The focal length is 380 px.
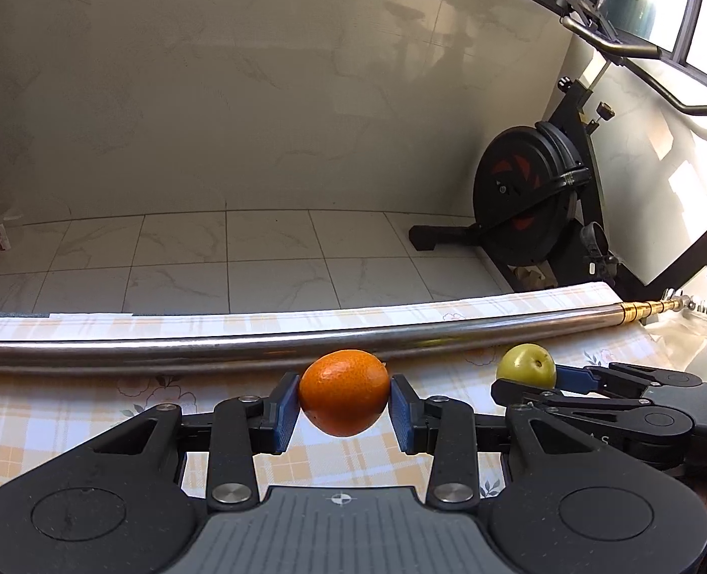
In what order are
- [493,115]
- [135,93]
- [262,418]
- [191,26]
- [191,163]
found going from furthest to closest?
[493,115]
[191,163]
[135,93]
[191,26]
[262,418]

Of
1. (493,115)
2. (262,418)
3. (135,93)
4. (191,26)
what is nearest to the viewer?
(262,418)

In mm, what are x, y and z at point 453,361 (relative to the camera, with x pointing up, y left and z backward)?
(-66, -89, -323)

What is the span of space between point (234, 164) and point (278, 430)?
3.914 ft

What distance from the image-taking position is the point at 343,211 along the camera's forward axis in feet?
4.58

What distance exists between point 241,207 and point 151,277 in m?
0.42

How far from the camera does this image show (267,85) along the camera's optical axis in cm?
99.6

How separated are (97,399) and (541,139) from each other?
1216 millimetres

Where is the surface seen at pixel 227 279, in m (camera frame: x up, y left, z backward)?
(0.022, 0.357, -1.034)

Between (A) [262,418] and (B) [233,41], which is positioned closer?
(A) [262,418]

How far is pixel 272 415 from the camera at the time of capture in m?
0.10

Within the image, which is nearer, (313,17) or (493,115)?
(313,17)

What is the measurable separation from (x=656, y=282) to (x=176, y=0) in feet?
4.60

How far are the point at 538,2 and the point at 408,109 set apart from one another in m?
0.68

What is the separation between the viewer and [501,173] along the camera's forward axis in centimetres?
117.6

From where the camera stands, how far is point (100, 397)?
22.3cm

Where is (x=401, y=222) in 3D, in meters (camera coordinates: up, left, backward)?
(0.248, -0.183, -1.425)

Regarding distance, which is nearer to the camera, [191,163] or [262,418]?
[262,418]

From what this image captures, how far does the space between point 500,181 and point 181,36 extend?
43.27 inches

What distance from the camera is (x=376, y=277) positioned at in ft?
3.82

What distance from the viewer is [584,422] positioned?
6.05 inches

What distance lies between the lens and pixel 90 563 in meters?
0.03

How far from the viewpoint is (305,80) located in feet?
3.34
